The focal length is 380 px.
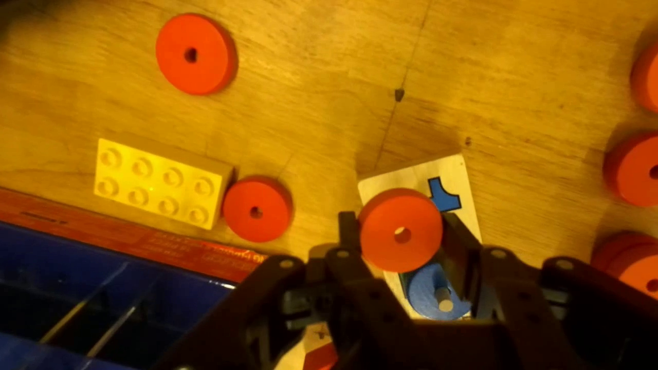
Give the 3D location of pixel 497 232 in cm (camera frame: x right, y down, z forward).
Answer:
(9.0, 2.5, 20.4)

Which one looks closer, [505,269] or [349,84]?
[505,269]

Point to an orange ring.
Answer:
[398, 244]

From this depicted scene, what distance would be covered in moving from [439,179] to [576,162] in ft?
0.228

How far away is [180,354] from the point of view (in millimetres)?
82

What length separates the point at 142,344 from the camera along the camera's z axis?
0.674 ft

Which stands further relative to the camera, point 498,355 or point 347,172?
point 347,172

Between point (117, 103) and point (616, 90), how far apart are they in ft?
0.811

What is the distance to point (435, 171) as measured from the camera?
184mm

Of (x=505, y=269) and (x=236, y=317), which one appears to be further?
(x=505, y=269)

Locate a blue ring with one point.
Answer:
(428, 298)

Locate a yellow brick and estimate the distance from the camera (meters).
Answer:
(161,185), 0.191 meters

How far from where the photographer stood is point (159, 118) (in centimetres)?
20.1

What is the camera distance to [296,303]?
116mm

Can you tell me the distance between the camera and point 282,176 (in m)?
0.204

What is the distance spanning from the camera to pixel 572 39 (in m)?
0.171

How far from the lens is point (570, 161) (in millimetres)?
188

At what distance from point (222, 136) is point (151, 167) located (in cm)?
3.8

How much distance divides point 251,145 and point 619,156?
18.0 centimetres

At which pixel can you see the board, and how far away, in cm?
(452, 166), 18.3 cm

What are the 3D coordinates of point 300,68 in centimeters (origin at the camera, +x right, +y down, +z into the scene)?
(-1.4, -5.9, 18.6)
